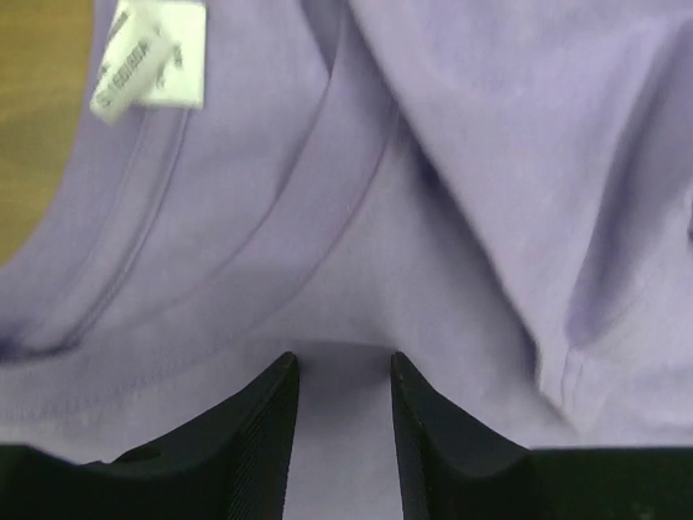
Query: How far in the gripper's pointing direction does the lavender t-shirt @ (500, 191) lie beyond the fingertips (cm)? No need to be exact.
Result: 3 cm
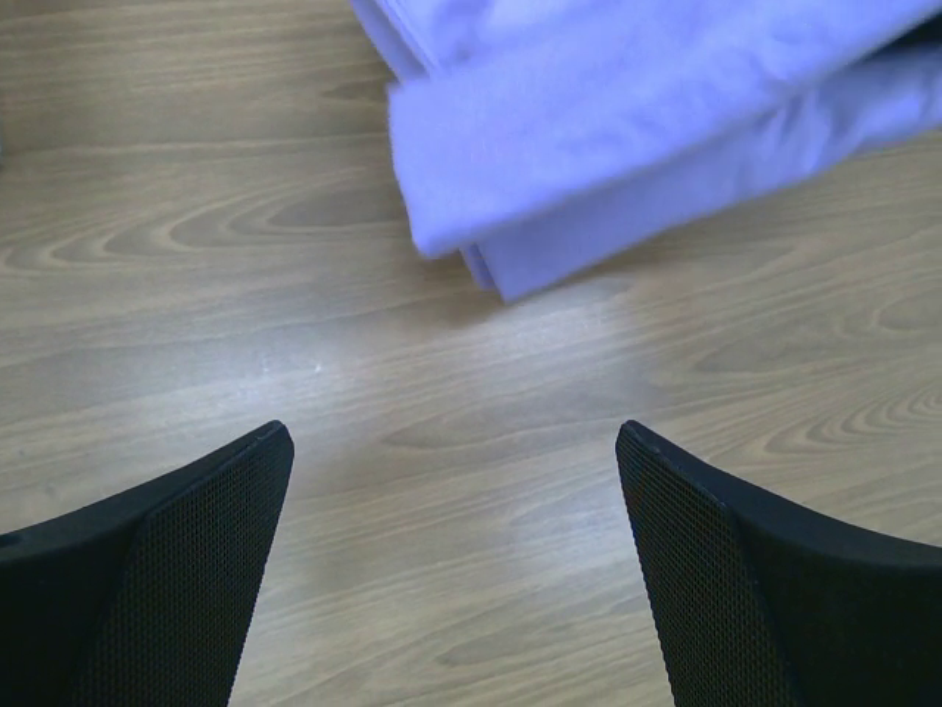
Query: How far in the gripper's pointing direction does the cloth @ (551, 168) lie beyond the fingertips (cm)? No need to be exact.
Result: 12 cm
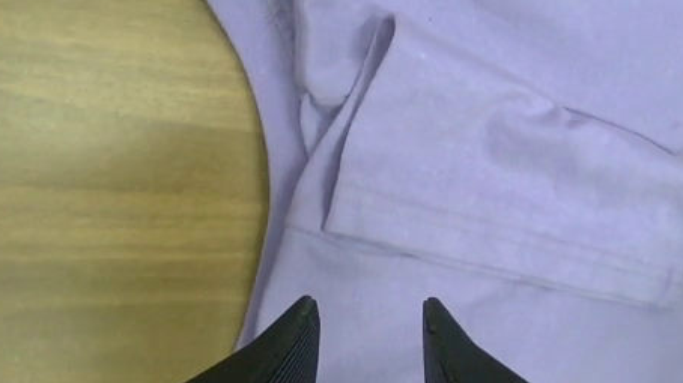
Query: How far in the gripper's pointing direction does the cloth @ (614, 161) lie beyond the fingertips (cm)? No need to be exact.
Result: 13 cm
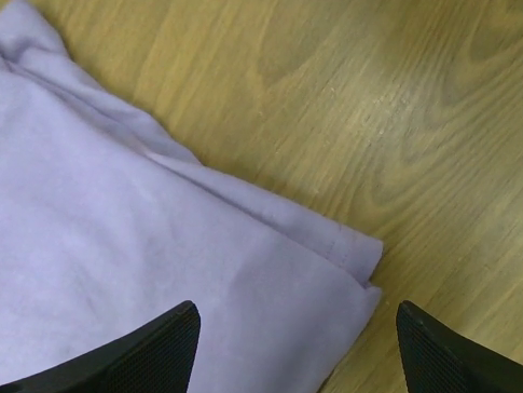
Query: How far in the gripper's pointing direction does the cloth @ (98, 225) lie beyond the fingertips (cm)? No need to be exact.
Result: 4 cm
